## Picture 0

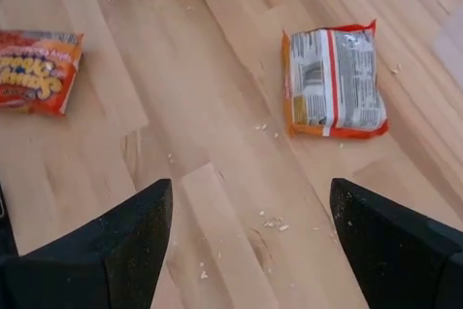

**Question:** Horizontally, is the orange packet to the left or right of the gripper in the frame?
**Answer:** right

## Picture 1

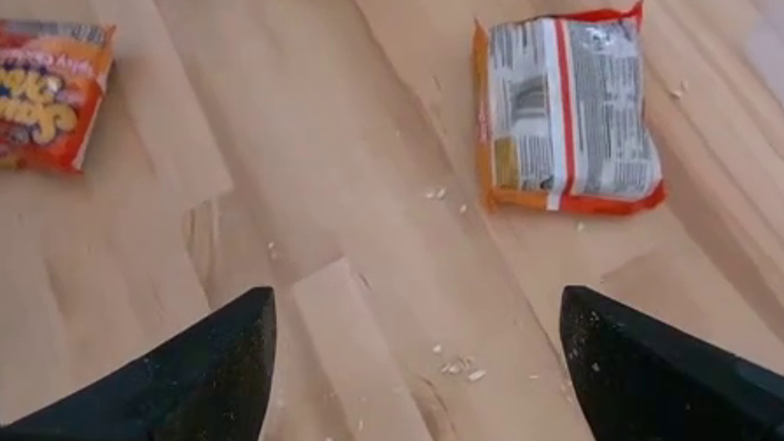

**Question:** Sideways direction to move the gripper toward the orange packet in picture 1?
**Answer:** right

